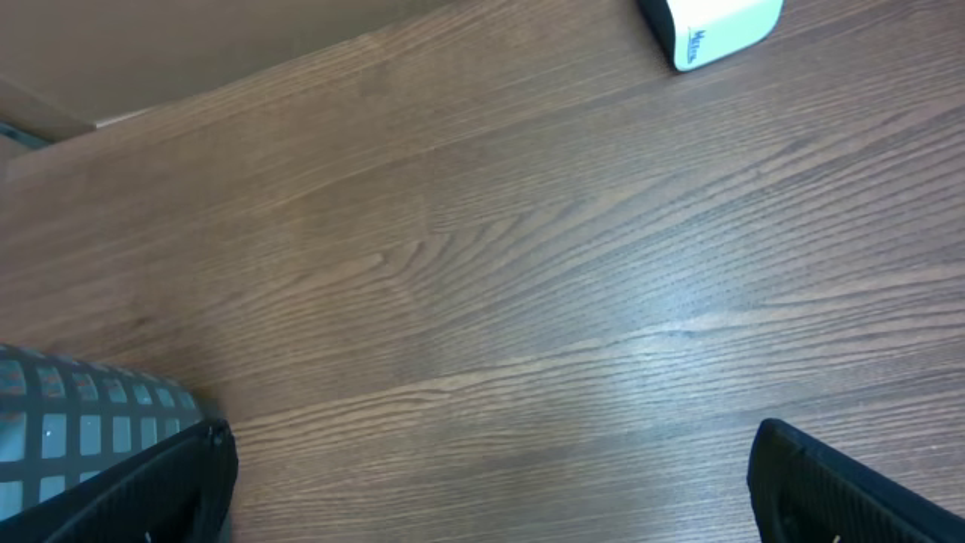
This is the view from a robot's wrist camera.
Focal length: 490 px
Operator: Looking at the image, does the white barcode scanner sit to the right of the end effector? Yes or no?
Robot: yes
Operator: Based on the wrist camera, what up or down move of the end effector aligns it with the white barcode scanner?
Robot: 7.6cm up
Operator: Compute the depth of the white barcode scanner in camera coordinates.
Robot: 39.0cm
